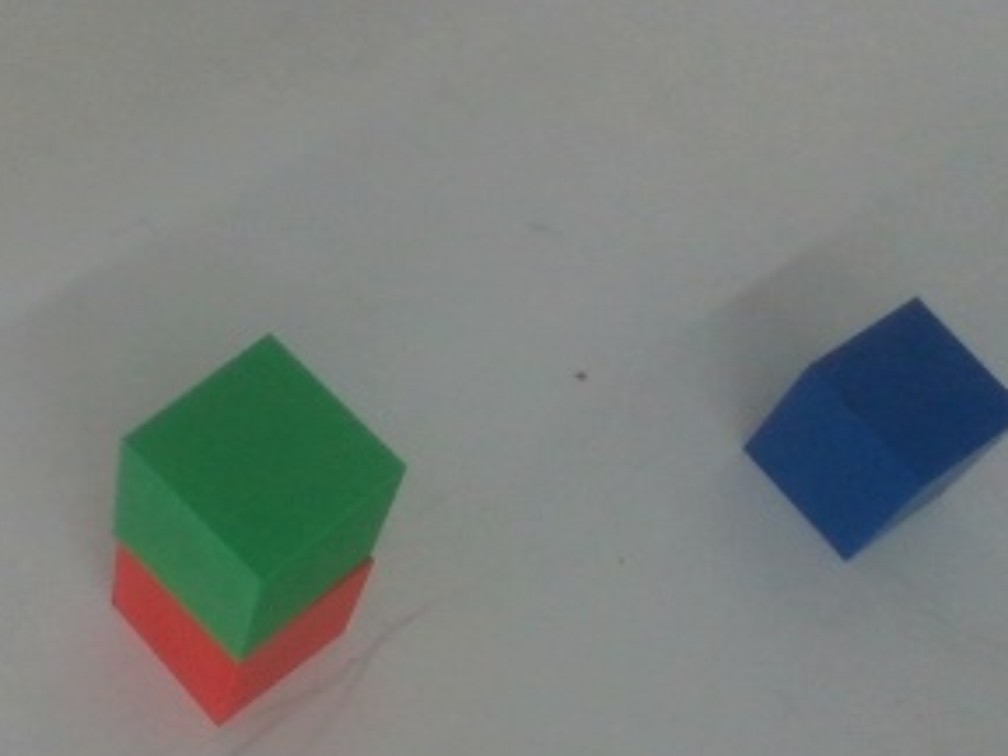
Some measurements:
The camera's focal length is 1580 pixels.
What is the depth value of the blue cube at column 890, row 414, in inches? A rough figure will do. 19 in.
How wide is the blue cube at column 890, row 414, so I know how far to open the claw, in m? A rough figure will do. 0.07 m, roughly.
